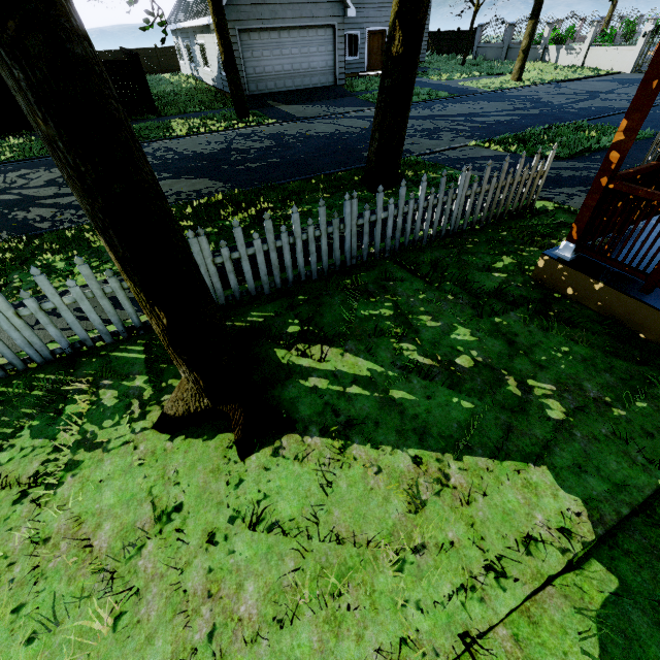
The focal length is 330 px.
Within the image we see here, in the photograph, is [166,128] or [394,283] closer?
[394,283]

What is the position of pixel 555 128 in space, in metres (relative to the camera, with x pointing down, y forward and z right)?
(-6.59, 10.79, 7.37)

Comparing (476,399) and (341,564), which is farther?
(476,399)

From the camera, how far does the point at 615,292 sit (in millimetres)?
3658

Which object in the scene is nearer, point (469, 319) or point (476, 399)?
point (476, 399)

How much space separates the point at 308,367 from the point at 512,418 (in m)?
1.96

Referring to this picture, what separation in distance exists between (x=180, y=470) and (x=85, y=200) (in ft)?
6.83

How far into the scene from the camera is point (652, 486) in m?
2.44

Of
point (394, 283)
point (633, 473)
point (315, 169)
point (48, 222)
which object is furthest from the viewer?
point (315, 169)

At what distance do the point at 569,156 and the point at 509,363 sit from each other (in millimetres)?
8209

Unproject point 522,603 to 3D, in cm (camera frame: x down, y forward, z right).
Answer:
(167, 201, 117)

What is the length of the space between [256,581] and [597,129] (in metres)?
14.3

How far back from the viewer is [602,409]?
2936 mm

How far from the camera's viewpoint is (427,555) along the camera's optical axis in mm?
2186

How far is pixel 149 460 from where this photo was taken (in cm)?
278

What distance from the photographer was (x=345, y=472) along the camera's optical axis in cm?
262

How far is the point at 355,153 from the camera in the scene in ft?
33.0

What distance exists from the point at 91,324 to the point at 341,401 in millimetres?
3510

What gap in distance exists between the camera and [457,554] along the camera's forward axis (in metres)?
2.18

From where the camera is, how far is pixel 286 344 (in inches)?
146

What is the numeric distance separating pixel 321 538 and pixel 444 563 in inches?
32.4

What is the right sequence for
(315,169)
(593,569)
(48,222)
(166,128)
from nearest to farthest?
(593,569)
(48,222)
(315,169)
(166,128)

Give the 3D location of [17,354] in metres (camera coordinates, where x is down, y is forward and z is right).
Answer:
(0.29, 3.96, -3.75)
